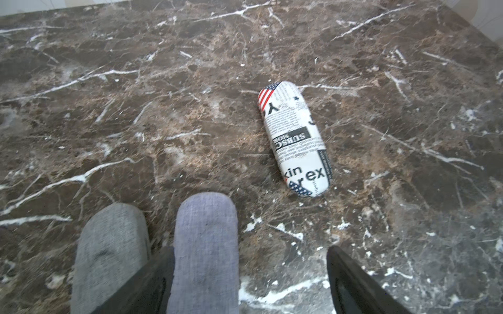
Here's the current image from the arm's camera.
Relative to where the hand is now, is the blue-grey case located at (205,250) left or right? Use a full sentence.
Aligning the TCP with the blue-grey case located at (205,250) requires a shift to the left.

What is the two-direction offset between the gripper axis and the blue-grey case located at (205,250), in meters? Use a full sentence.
It's 0.04 meters left and 0.06 meters down in the gripper's frame.

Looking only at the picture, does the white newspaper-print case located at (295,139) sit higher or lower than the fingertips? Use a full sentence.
In the picture, the white newspaper-print case located at (295,139) appears higher than the fingertips.

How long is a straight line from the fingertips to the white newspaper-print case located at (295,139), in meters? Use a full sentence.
The white newspaper-print case located at (295,139) lies roughly 0.15 meters from the fingertips.

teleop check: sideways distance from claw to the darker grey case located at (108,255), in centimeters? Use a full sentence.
Measured sideways from the fingers, the position of the darker grey case located at (108,255) is 13 centimeters left.

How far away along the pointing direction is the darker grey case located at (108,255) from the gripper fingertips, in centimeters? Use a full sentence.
To be level with the darker grey case located at (108,255), the gripper must still advance 4 centimeters.

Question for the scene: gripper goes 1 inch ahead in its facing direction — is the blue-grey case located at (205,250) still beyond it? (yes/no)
yes

